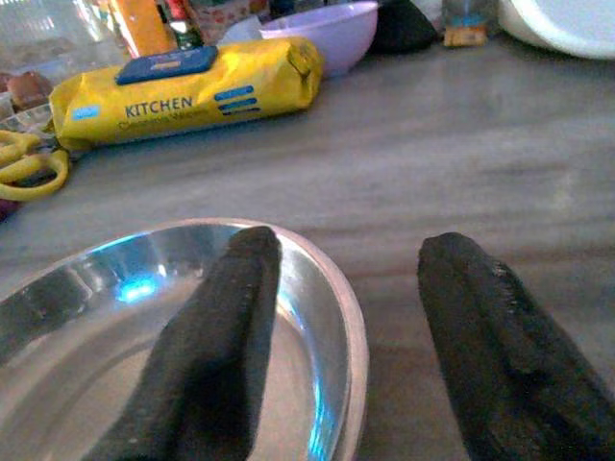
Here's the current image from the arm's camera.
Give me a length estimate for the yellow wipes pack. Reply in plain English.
Around 24.6 centimetres long.
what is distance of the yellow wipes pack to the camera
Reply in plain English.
Depth: 32.7 centimetres.
